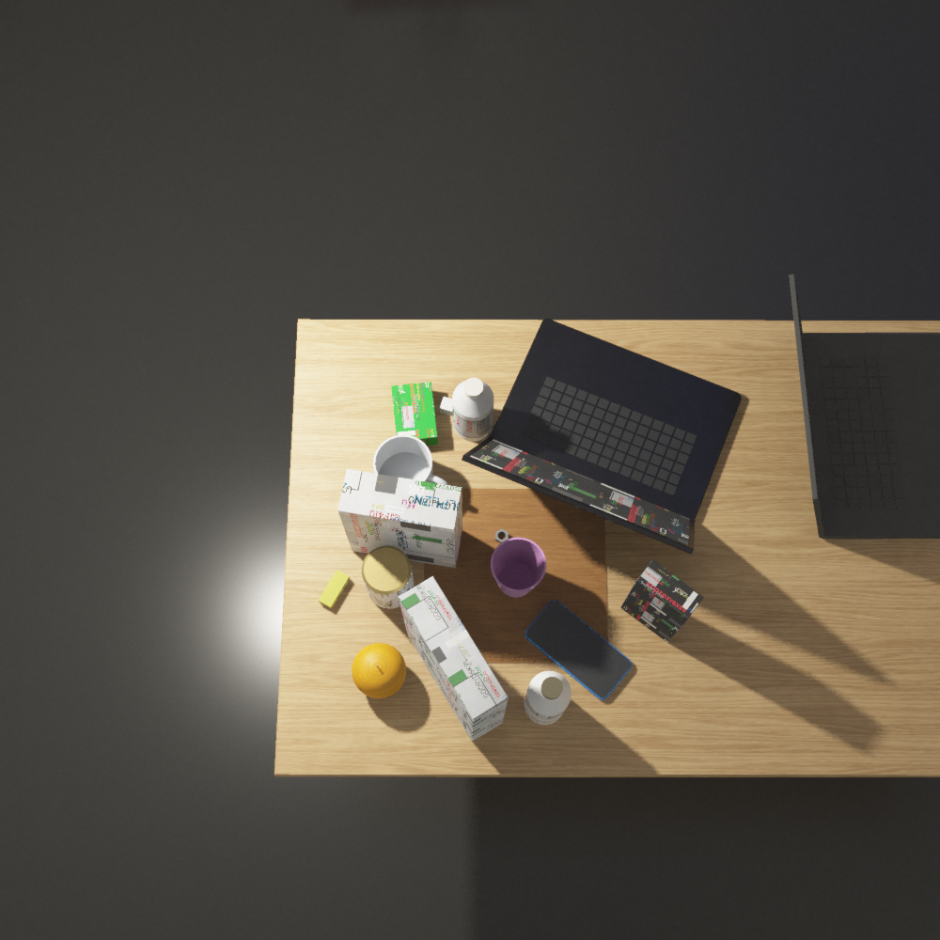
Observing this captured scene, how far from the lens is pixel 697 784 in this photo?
2528 mm

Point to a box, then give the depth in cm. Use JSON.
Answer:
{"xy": [402, 516], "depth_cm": 166.5}

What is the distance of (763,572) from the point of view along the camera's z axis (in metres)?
1.868

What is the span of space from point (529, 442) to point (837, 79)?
5.758 feet

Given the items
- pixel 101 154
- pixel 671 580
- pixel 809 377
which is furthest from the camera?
pixel 101 154

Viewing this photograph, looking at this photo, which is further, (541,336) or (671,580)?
(541,336)

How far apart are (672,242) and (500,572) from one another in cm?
138.3

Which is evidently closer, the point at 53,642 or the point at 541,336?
the point at 541,336

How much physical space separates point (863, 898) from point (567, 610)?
3.696 feet

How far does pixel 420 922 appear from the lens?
2438 millimetres

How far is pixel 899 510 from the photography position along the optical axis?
1889 mm

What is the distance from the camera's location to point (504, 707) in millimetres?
1608

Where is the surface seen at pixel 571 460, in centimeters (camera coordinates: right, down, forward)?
(16.3, -1.6, 191.5)

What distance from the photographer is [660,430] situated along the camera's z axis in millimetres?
1931

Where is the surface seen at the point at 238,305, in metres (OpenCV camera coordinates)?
(-0.563, -0.401, 2.886)

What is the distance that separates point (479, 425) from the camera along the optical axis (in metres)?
1.872

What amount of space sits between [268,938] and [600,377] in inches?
53.47

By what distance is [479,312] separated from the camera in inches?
113.46
